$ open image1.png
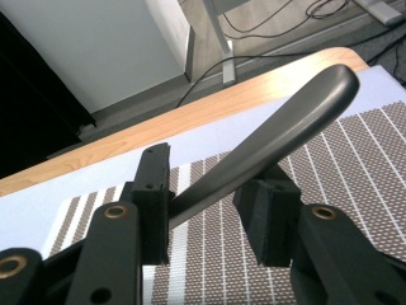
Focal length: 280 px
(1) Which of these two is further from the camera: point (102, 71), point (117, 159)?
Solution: point (102, 71)
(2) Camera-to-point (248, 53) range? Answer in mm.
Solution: about 1653 millimeters
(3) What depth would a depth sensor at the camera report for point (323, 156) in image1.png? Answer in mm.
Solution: about 189 millimeters
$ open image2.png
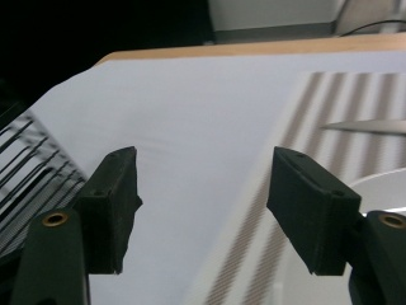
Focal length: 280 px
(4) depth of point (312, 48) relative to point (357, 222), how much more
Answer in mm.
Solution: about 344 millimeters
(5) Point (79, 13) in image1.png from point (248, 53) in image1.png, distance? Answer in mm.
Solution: about 984 millimeters
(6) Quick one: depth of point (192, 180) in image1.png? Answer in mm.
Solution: about 223 millimeters
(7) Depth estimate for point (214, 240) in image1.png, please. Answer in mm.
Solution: about 178 millimeters
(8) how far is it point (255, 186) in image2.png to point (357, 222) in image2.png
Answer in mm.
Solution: about 175 millimeters
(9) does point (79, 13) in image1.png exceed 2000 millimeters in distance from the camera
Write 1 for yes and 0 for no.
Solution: 0
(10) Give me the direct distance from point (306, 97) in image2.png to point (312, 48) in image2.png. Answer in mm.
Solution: about 146 millimeters
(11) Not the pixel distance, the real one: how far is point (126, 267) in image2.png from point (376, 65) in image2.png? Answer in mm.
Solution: about 331 millimeters
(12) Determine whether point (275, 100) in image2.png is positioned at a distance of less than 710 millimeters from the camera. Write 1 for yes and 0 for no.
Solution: 1
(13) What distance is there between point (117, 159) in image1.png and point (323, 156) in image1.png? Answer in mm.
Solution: about 201 millimeters
